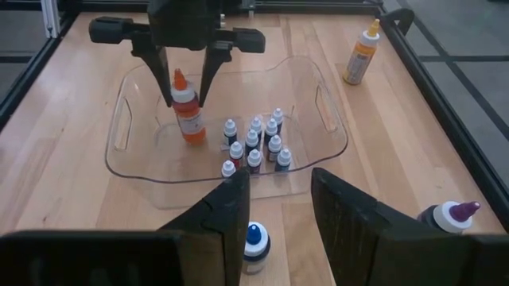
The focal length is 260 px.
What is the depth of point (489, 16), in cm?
262.3
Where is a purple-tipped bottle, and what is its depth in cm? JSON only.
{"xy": [448, 217], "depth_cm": 25.3}
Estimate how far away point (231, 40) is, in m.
0.296
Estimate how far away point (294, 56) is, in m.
0.543
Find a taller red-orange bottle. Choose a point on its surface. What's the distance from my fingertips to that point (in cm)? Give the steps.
Where the fingertips would meet: at (279, 187), depth ≈ 10.9 cm
Taller red-orange bottle: at (186, 104), depth ≈ 32.2 cm
Ahead = object depth − fingertip depth = 32.2 − 10.9 = 21.3 cm
Right of the fingertips ≈ -9.5 cm
Down from the fingertips ≈ -6.7 cm
Total distance = √(ahead² + right² + down²) = √(21.3² + (-9.5)² + (-6.7)²) = 24.3 cm
